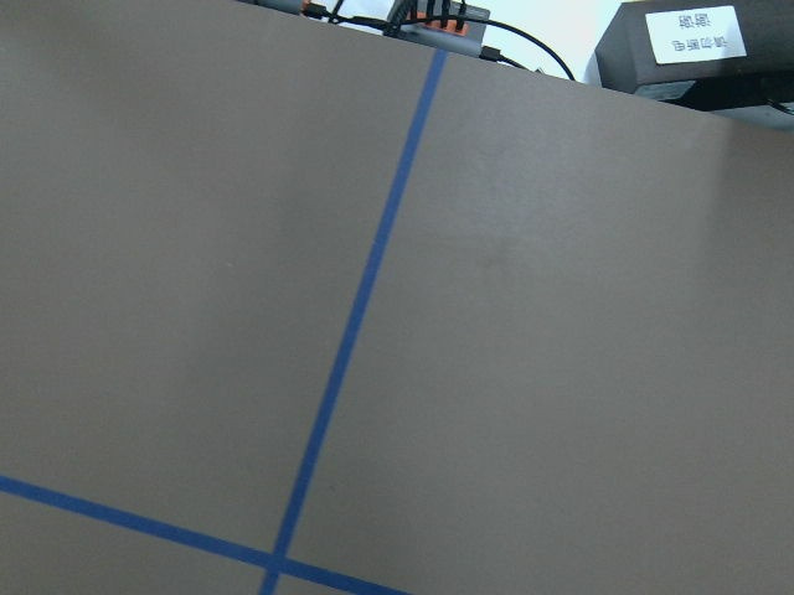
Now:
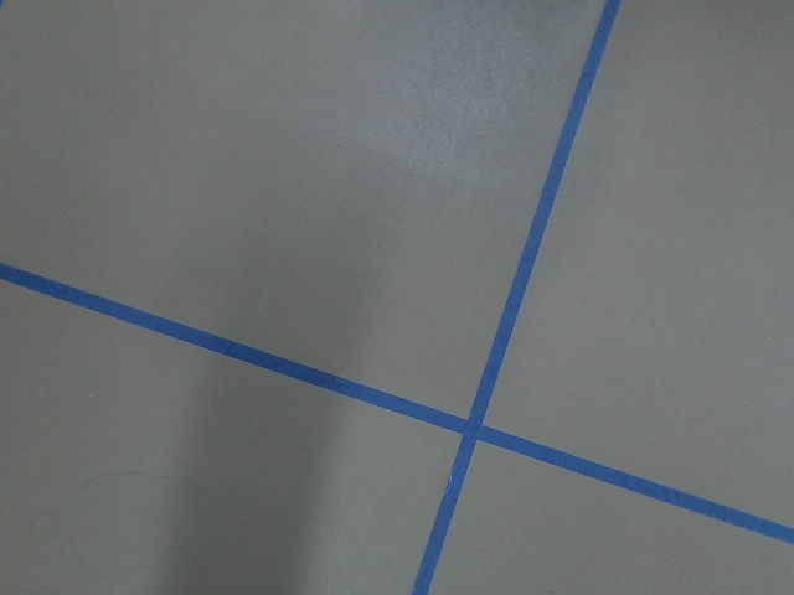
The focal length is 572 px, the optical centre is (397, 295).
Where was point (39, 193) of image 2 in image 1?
[415, 514]
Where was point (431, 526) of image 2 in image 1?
out of view
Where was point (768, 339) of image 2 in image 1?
out of view
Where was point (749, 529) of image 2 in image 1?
out of view
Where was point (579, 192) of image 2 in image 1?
out of view
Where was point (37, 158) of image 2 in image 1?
[410, 477]
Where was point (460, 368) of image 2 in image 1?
out of view
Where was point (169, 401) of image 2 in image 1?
out of view
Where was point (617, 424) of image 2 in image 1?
out of view
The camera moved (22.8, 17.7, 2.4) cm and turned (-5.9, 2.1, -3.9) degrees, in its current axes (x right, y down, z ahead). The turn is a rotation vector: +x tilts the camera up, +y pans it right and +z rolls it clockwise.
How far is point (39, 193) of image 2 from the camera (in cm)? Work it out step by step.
In image 1: (415, 514)
Lens distortion: small
Corrected for the turn = (415, 514) rotated by (5.9, -2.1, 3.9) degrees = (381, 449)
Parallax in x = 381 - 39 = 342 px
Pixels from centre = 381 - 397 = -16 px
Depth = (focal length * move right - pixels from centre * move ahead) / parallax = (572 * 22.8 - (-16) * 2.4) / 342 = (13041.6 - (-38.4)) / 342 = 13080 / 342 = 38.2 cm
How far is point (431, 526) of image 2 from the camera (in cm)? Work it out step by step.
In image 1: out of view, so can't triangulate
Estimated depth: about 38.0 cm
